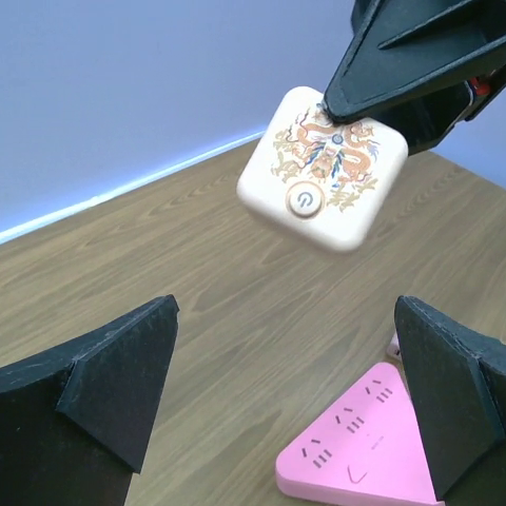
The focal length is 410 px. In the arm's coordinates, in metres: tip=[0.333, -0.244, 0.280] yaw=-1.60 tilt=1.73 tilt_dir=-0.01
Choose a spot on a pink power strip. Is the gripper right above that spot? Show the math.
Pink power strip: at (358, 455)
Going straight down, the gripper lands: below the picture
Error right in the picture ~ 0.072 m
Error up in the picture ~ 0.040 m
Picture right, in the arm's axes = (cos(yaw), sin(yaw)) = (cos(-1.60), sin(-1.60)) = (-0.029, -1.000)
Picture up, in the arm's axes = (-sin(yaw), cos(yaw)) = (1.000, -0.029)
Move = error right * picture right + error up * picture up = 0.072 * (-0.029, -1.000) + 0.040 * (1.000, -0.029) = (0.038, -0.073) m
Target = tip + move = (0.333, -0.244) + (0.038, -0.073) = (0.371, -0.317) m
Length of the move = sqrt(0.038**2 + (-0.073)**2) = 0.082 m
Lined up (within 0.02 m)? 0.082 >= 0.02, so no
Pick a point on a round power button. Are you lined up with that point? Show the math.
Round power button: at (305, 195)
Going straight down, the gripper lands: below the picture
Error right in the picture ~ 0.005 m
Error up in the picture ~ 0.037 m
Picture right, in the arm's axes = (cos(yaw), sin(yaw)) = (cos(-1.60), sin(-1.60)) = (-0.029, -1.000)
Picture up, in the arm's axes = (-sin(yaw), cos(yaw)) = (1.000, -0.029)
Move = error right * picture right + error up * picture up = 0.005 * (-0.029, -1.000) + 0.037 * (1.000, -0.029) = (0.037, -0.006) m
Target = tip + move = (0.333, -0.244) + (0.037, -0.006) = (0.370, -0.250) m
Length of the move = sqrt(0.037**2 + (-0.006)**2) = 0.037 m
Lined up (within 0.02 m)? 0.037 >= 0.02, so no
